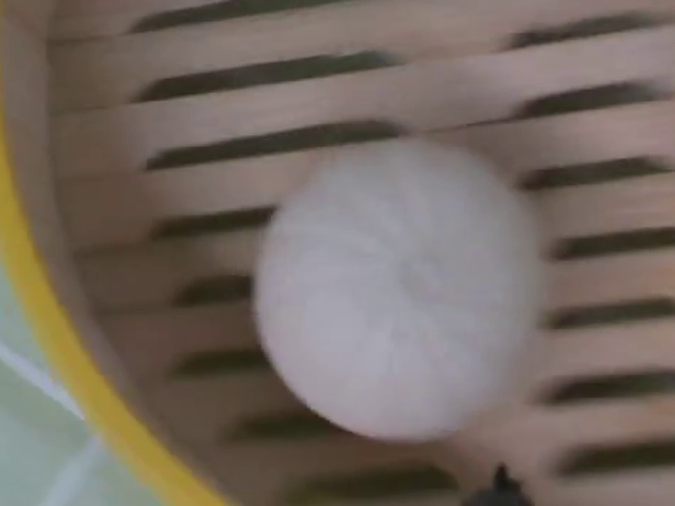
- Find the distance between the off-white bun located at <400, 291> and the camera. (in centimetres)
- 22.1 cm
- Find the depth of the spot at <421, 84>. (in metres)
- 0.259 m
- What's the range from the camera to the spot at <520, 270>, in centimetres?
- 23.5 cm
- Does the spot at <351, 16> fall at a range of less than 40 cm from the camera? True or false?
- true
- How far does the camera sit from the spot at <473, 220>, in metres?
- 0.227 m
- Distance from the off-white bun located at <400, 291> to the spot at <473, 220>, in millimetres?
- 19 mm
